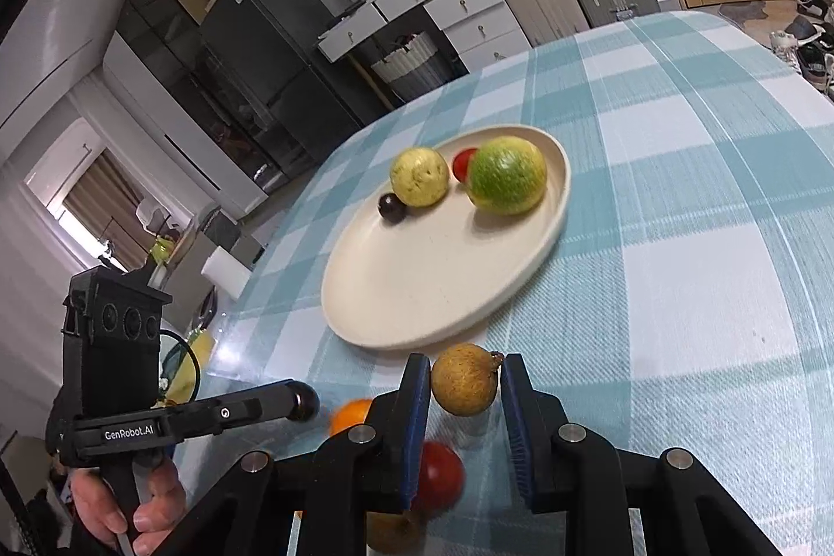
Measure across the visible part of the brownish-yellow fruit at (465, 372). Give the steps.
True size ~ 2.6 cm
Endpoints: (457, 415), (471, 343)
Apparent size = sqrt((471 - 457)**2 + (415 - 343)**2) = 73 px
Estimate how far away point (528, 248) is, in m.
0.204
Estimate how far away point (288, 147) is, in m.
2.346
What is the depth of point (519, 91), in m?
0.364
